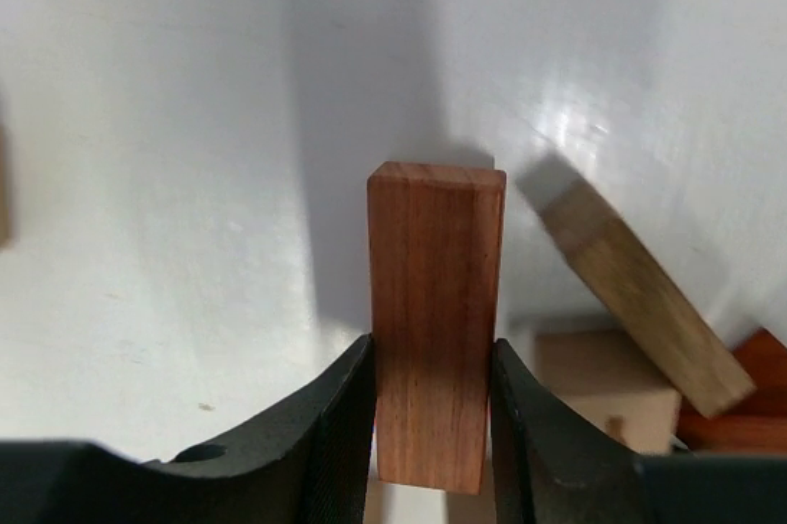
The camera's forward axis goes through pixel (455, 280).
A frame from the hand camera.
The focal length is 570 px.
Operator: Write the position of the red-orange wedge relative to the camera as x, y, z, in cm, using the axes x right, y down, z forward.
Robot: (8.3, 3.1, 14.2)
